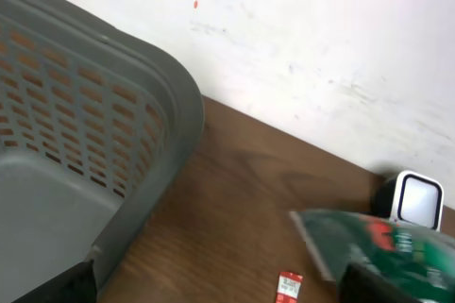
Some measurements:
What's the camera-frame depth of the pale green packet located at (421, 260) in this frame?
27.4 centimeters

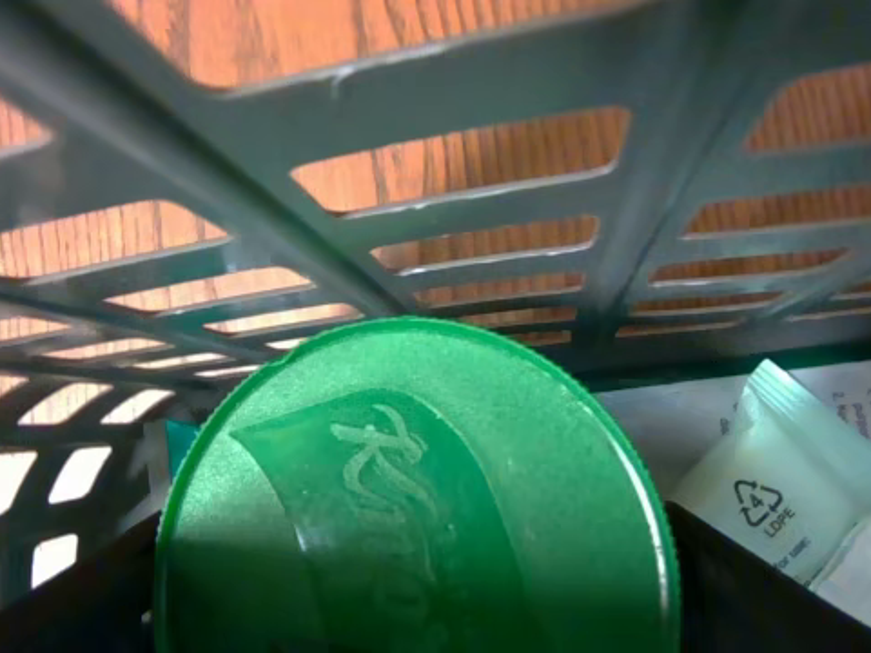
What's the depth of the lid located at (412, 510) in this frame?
7.5 centimeters

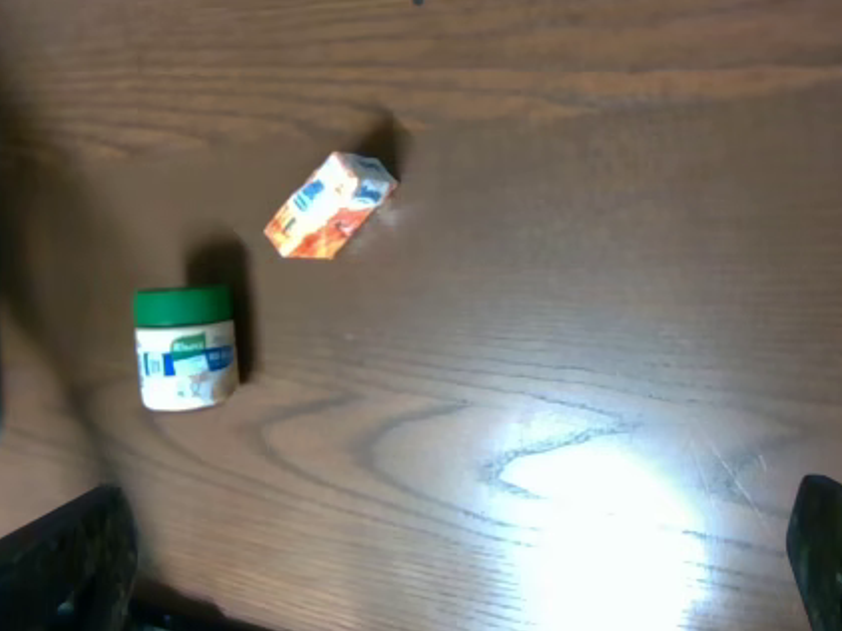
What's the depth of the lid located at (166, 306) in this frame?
44.3 centimeters

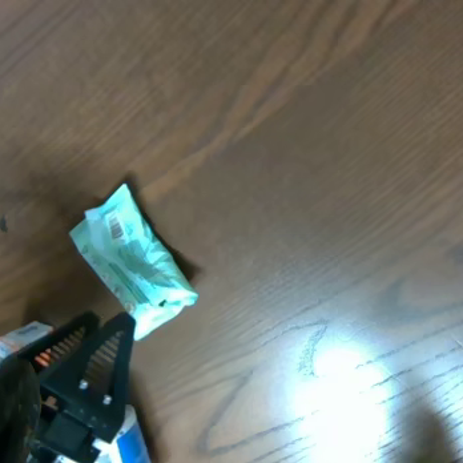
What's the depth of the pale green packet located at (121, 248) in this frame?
39.8 centimeters

